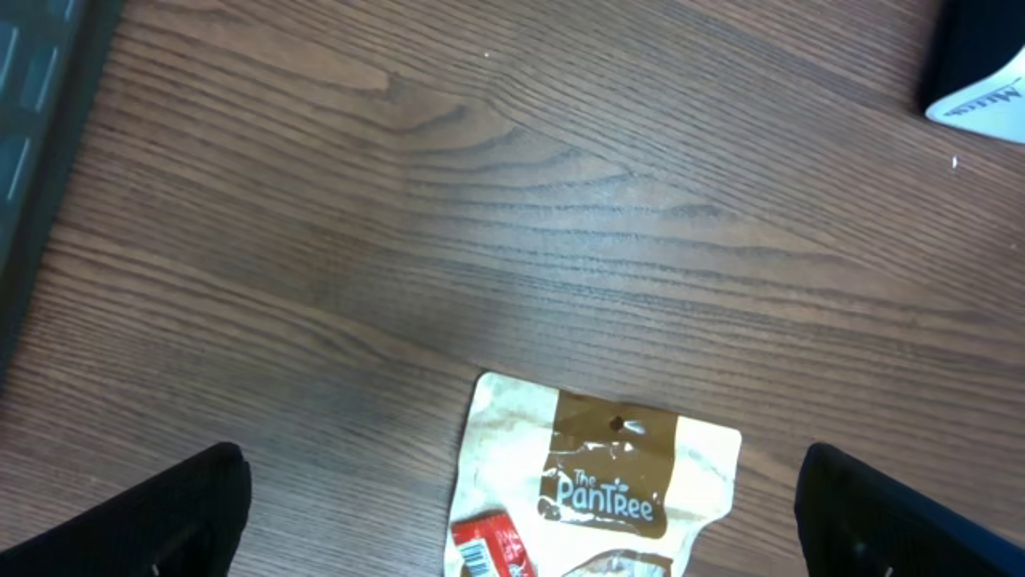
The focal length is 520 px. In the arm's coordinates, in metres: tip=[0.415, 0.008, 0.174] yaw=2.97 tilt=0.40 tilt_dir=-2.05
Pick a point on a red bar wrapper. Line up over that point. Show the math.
Red bar wrapper: pixel (486, 537)
Where the gripper would land: (468, 328)
Offset right in the picture ≈ 0.011 m
Offset up in the picture ≈ -0.116 m
Picture right, in the arm's axes = (cos(yaw), sin(yaw)) = (cos(2.97), sin(2.97)) = (-0.985, 0.171)
Picture up, in the arm's axes = (-sin(yaw), cos(yaw)) = (-0.171, -0.985)
Move = offset right · picture right + offset up · picture up = 0.011 · (-0.985, 0.171) + (-0.116) · (-0.171, -0.985) = (0.009, 0.116) m
Target = tip + move = (0.415, 0.008) + (0.009, 0.116) = (0.424, 0.124) m
Distance to move = √(0.009² + 0.116²) = 0.116 m
Lined up to begin with (within 0.02 m)? 0.116 ≥ 0.02, so no
